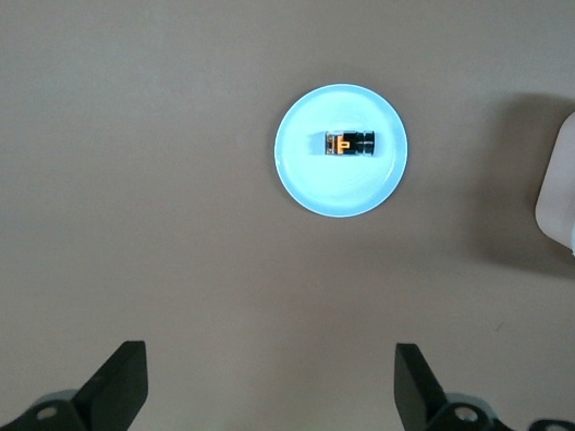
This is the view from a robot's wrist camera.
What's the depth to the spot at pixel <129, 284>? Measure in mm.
662
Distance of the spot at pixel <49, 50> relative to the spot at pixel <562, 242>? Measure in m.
0.754
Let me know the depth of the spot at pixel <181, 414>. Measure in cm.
70.7
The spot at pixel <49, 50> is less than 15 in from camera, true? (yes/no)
No.
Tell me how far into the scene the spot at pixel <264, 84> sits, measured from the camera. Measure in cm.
59.4
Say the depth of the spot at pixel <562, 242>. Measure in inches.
21.8
